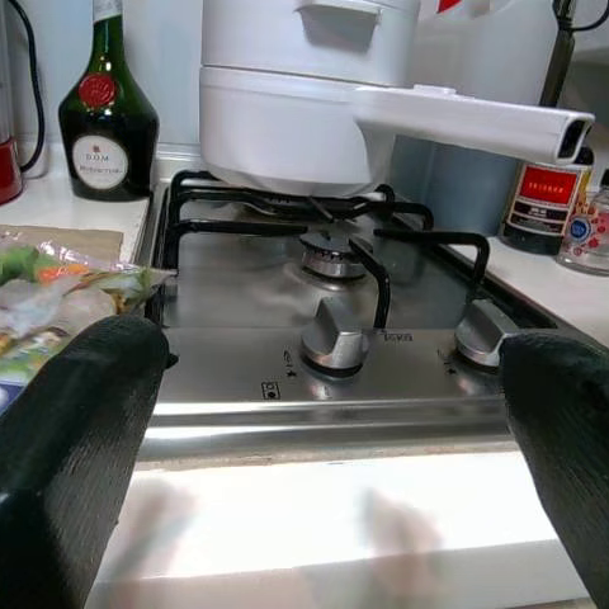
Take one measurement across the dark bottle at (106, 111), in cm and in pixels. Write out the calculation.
Physical size ≈ 15.7 cm
Endpoints: (92, 41), (124, 200)
Size in the image = √((124 - 92)² + (200 - 41)²) = 162 px
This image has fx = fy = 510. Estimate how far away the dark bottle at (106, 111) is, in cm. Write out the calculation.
Distance = focal length × physical size / size in the image = 510 × 15.7 / 162 = 49.4 cm
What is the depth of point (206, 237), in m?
0.426
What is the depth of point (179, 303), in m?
0.304
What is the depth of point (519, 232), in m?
0.534
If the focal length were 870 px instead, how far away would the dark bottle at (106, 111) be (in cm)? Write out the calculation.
Distance = focal length × physical size / size in the image = 870 × 15.7 / 162 = 84.3 cm
